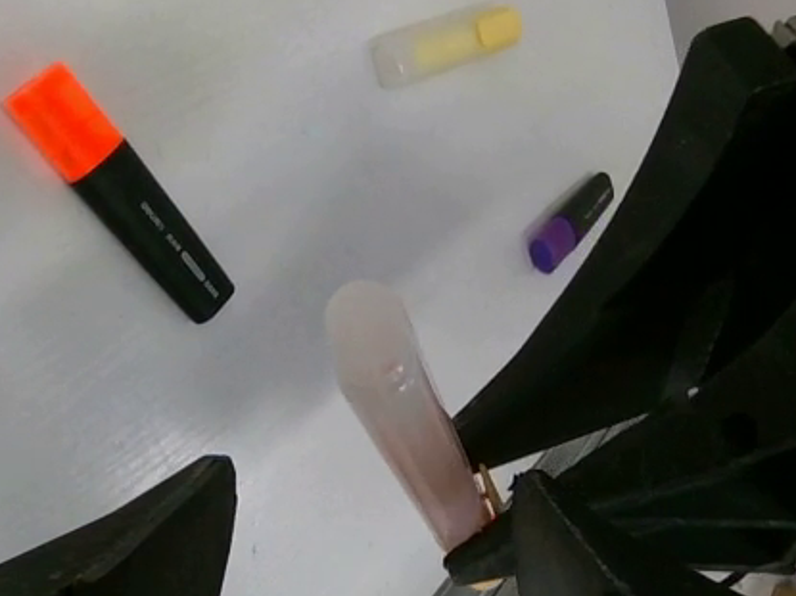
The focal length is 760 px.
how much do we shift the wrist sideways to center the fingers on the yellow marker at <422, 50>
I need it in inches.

That's 0.6 inches to the right.

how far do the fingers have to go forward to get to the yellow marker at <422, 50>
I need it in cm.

30.4 centimeters in the pointing direction.

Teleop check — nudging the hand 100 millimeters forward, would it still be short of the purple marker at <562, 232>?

yes

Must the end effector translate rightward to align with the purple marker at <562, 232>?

yes

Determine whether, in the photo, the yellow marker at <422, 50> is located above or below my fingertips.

In the photo, the yellow marker at <422, 50> is above the fingertips.

